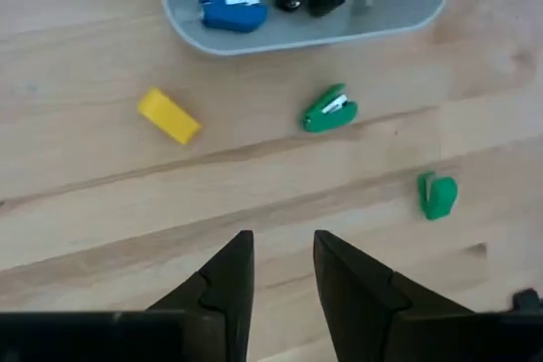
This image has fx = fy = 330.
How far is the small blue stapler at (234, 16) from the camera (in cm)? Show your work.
Actual size: about 3.9 cm
Endpoints: (201, 16), (266, 16)
Size in pixels = 266 - 201 = 65 px
Distance = focal length * actual size / size in pixels = 330 * 3.9 / 65 = 19.8 cm
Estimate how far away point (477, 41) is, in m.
0.260
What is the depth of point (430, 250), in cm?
30.3
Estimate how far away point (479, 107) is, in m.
0.276
